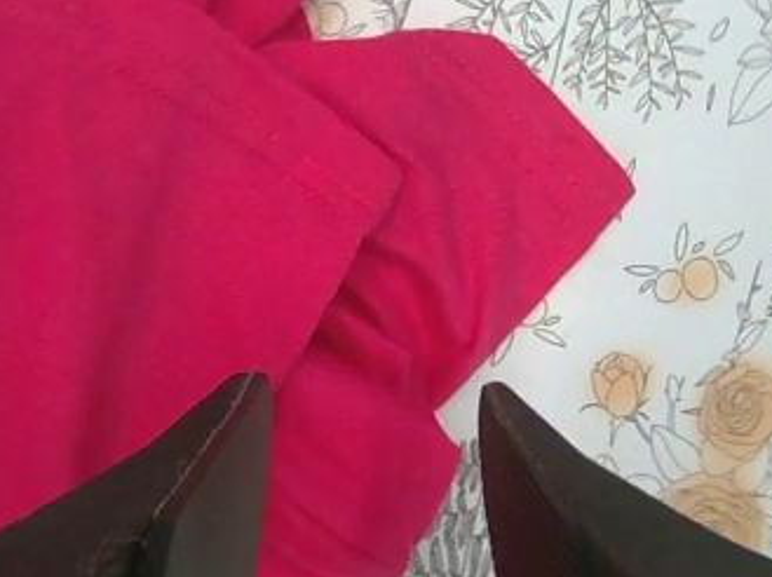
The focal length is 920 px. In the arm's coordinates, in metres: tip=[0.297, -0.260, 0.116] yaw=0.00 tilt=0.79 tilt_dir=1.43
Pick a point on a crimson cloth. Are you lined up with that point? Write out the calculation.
Crimson cloth: pixel (31, 172)
Spot straight below the gripper: (321, 324)
Offset right in the picture: about -0.065 m
Offset up in the picture: about 0.038 m
Picture right, in the arm's axes = (cos(yaw), sin(yaw)) = (cos(0.00), sin(0.00)) = (1.000, 0.000)
Picture up, in the arm's axes = (-sin(yaw), cos(yaw)) = (0.000, 1.000)
Move = offset right * picture right + offset up * picture up = -0.065 * (1.000, 0.000) + 0.038 * (0.000, 1.000) = (-0.065, 0.038) m
Target = tip + move = (0.297, -0.260) + (-0.065, 0.038) = (0.232, -0.222) m
Length of the move = sqrt((-0.065)^2 + 0.038^2) = 0.075 m
Lined up (within 0.02 m)? 0.075 >= 0.02, so no
